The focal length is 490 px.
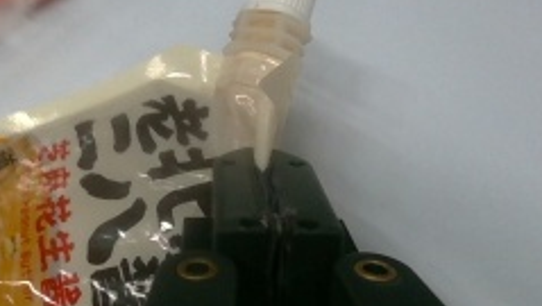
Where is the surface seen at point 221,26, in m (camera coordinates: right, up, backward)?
(-0.018, 0.046, -0.178)

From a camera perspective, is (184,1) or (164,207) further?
(184,1)

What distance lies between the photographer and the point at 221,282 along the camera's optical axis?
7.1 centimetres

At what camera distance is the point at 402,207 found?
0.458 feet

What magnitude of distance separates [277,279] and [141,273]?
2.6 cm

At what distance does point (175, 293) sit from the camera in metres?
0.068

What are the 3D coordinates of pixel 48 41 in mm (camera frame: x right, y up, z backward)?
(-82, 41, -174)

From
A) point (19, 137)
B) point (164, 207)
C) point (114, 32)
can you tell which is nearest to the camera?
point (164, 207)

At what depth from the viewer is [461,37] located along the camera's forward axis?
175 mm

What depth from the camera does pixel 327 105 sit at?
0.158 meters

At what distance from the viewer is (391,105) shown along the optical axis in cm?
15.9

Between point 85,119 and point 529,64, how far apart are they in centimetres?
13.9

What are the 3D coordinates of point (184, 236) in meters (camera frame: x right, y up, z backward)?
(-0.016, -0.016, -0.091)

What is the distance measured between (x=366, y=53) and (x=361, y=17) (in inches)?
0.68

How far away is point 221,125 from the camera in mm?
117

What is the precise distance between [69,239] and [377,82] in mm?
106

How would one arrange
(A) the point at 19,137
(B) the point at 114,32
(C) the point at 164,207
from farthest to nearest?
1. (B) the point at 114,32
2. (A) the point at 19,137
3. (C) the point at 164,207

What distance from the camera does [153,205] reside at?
0.098 meters

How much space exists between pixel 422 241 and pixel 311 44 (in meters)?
0.076

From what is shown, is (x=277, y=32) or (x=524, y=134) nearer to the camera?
(x=277, y=32)

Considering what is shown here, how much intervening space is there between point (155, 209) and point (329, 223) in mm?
36

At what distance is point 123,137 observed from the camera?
12.7 cm

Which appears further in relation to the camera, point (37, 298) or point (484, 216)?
point (484, 216)
